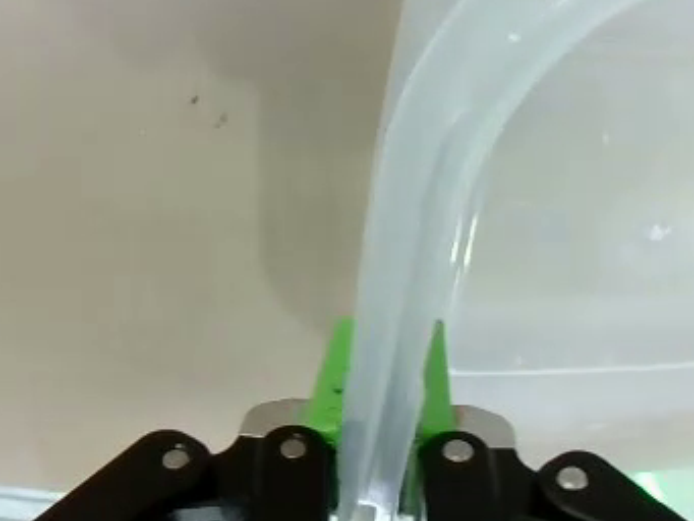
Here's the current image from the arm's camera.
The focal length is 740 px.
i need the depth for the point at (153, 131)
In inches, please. Estimated at 6.9 inches.
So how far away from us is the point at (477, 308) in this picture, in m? About 0.212 metres.
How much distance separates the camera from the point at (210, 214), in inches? Maybe 7.5 inches.
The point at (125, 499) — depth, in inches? About 4.0 inches.
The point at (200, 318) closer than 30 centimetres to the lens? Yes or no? yes
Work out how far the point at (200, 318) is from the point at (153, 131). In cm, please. Somewhere around 6.0 centimetres.
